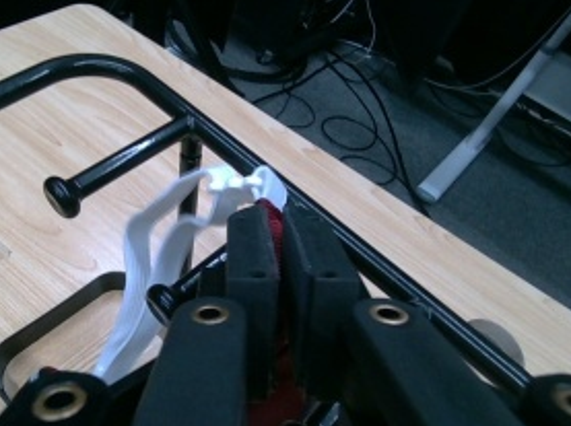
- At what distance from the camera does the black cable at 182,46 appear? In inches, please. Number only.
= 60.2
